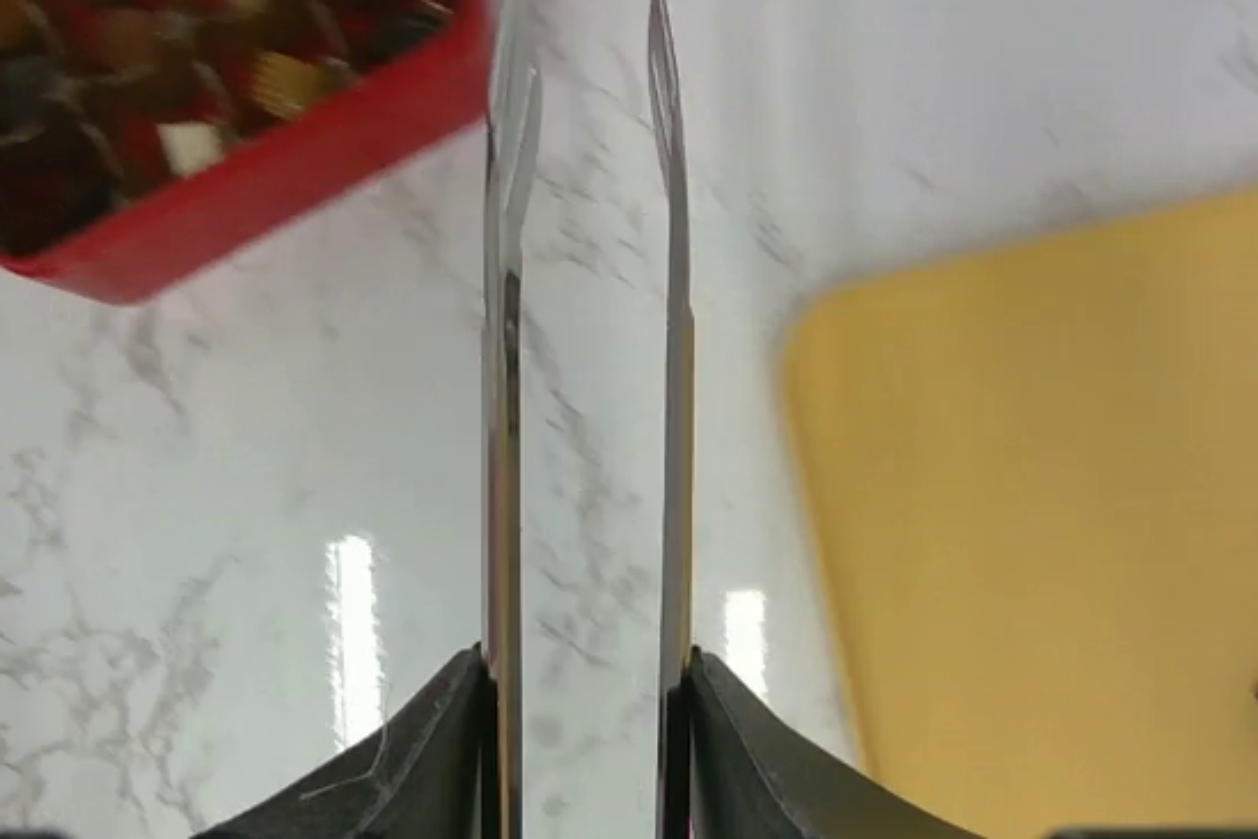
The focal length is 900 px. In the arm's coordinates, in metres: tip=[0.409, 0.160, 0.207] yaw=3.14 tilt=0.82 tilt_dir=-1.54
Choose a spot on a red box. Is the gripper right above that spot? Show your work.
Red box: pixel (429, 92)
Going straight down, the gripper lands at: (610, 580)
Offset right in the picture ~ -0.056 m
Offset up in the picture ~ 0.163 m
Picture right, in the arm's axes = (cos(yaw), sin(yaw)) = (cos(3.14), sin(3.14)) = (-1.000, 0.002)
Picture up, in the arm's axes = (-sin(yaw), cos(yaw)) = (-0.002, -1.000)
Move = offset right * picture right + offset up * picture up = -0.056 * (-1.000, 0.002) + 0.163 * (-0.002, -1.000) = (0.056, -0.163) m
Target = tip + move = (0.409, 0.160) + (0.056, -0.163) = (0.465, -0.003) m
Distance to move = sqrt(0.056**2 + (-0.163)**2) = 0.172 m
Lined up (within 0.02 m)? 0.172 >= 0.02, so no
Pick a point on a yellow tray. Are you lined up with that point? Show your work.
Yellow tray: pixel (1066, 436)
Going straight down, the gripper lands at: (610, 580)
Offset right in the picture ~ 0.170 m
Offset up in the picture ~ 0.053 m
Picture right, in the arm's axes = (cos(yaw), sin(yaw)) = (cos(3.14), sin(3.14)) = (-1.000, 0.002)
Picture up, in the arm's axes = (-sin(yaw), cos(yaw)) = (-0.002, -1.000)
Move = offset right * picture right + offset up * picture up = 0.170 * (-1.000, 0.002) + 0.053 * (-0.002, -1.000) = (-0.170, -0.053) m
Target = tip + move = (0.409, 0.160) + (-0.170, -0.053) = (0.239, 0.107) m
Distance to move = sqrt((-0.170)**2 + (-0.053)**2) = 0.178 m
Lined up (within 0.02 m)? 0.178 >= 0.02, so no
